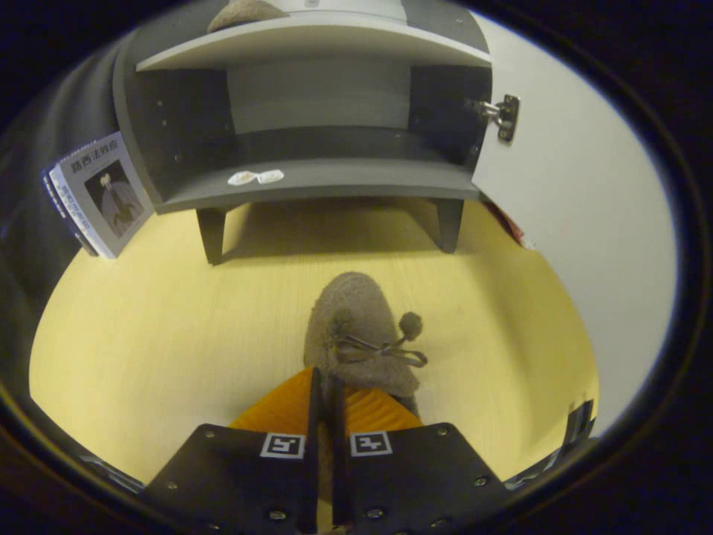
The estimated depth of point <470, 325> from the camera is 10.4in.
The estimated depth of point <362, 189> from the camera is 8.2in.
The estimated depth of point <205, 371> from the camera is 7.4in.
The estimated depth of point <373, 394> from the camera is 4.3in.
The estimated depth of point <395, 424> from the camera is 3.1in.
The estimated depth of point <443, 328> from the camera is 10.2in.
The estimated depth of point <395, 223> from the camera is 15.2in.
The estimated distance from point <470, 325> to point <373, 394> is 7.8in.
